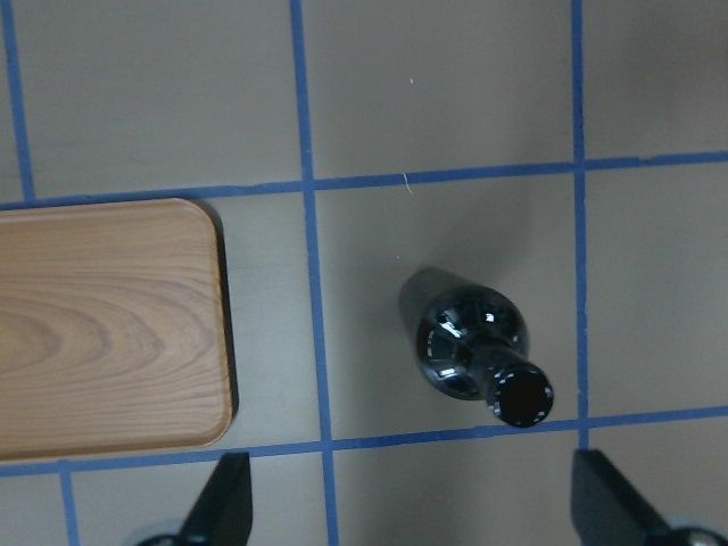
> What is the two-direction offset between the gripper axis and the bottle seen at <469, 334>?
right by 4.8 cm / up by 0.6 cm
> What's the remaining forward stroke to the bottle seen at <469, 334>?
about 15.4 cm
